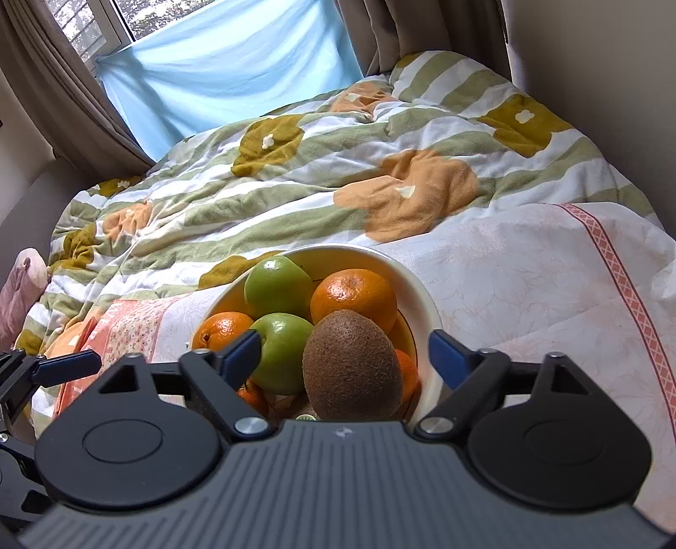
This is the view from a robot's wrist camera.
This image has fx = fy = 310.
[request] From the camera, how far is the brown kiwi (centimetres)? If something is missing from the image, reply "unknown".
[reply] approx. 12.0cm
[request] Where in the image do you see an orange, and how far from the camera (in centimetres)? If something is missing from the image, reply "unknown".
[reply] (354, 296), 19.7cm
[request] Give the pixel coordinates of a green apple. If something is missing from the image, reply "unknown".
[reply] (283, 352)
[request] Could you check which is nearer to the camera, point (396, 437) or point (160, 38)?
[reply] point (396, 437)
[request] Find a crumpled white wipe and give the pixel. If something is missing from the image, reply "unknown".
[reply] unknown
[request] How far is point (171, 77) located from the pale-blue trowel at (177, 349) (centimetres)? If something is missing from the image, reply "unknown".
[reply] unknown
